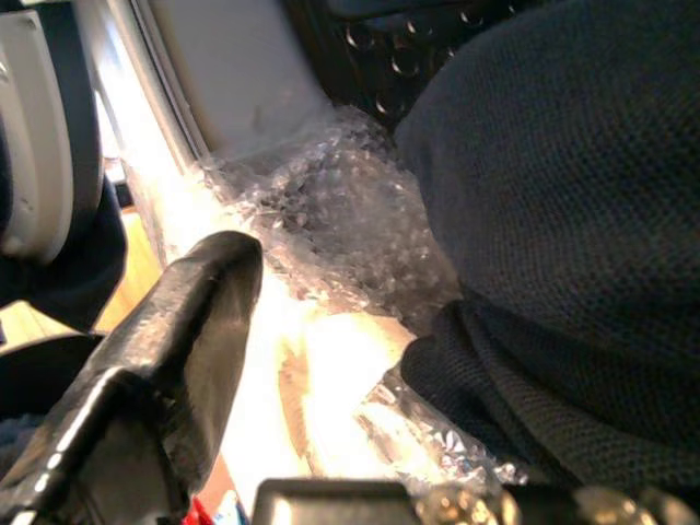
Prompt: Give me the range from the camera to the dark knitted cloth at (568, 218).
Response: 6.1 centimeters

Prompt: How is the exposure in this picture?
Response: It is uneven, with the middle and left washed out by bright light while the fabric on the right stays dark.

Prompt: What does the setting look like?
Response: It looks like a cluttered indoor spot, with a light wood-coloured surface partly visible at the left.

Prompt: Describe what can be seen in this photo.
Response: A large piece of dark, textured fabric fills the right side, next to crumpled clear plastic that looks like bubble wrap. A black gripper-like part reaches in from the lower left, and a pale, brightly lit area lies beneath the plastic. Along the top there is a smooth grey surface and a black part with rows of round bumps or holes.

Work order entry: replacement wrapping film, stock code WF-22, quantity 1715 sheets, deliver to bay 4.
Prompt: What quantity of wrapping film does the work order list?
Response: 1715 sheets

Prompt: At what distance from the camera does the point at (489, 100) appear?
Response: 7.2 centimeters

